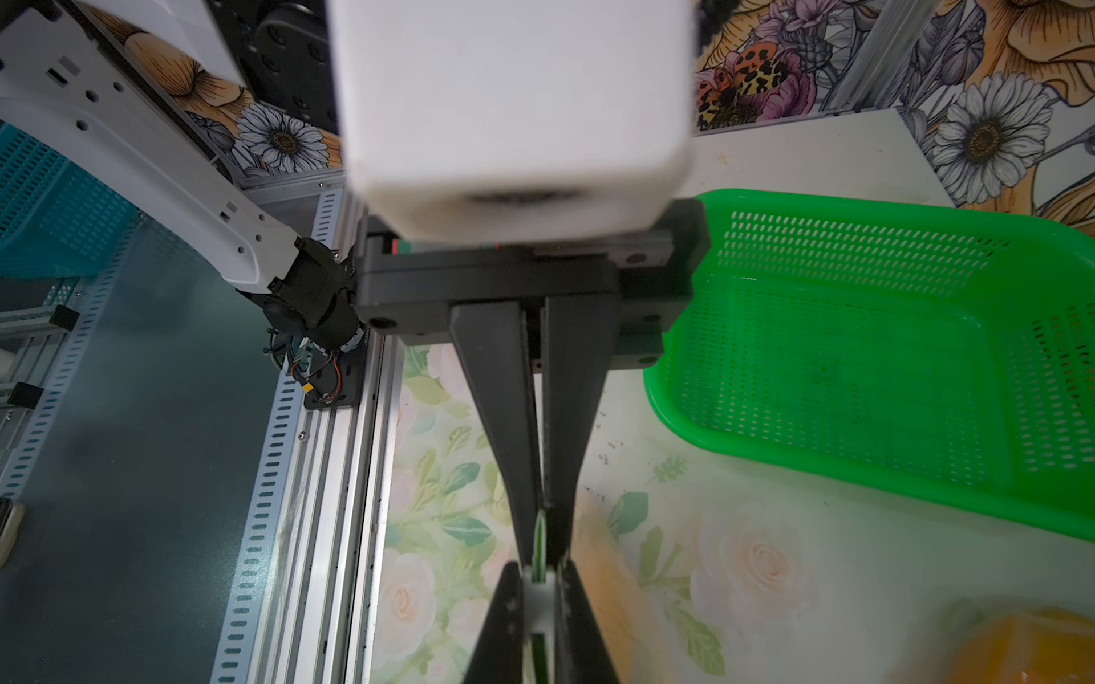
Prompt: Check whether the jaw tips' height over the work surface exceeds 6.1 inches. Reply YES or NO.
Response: YES

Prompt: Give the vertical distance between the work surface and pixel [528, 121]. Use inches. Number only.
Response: 15.4

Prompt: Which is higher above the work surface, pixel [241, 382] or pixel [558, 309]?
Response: pixel [558, 309]

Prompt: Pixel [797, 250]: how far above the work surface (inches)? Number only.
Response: 1.8

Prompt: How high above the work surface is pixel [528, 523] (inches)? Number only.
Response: 12.1

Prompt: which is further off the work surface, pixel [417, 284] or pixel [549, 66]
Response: pixel [549, 66]

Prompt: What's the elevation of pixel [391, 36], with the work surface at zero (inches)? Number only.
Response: 15.6

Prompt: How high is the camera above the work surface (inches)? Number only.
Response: 16.4

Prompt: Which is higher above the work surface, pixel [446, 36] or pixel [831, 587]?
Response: pixel [446, 36]

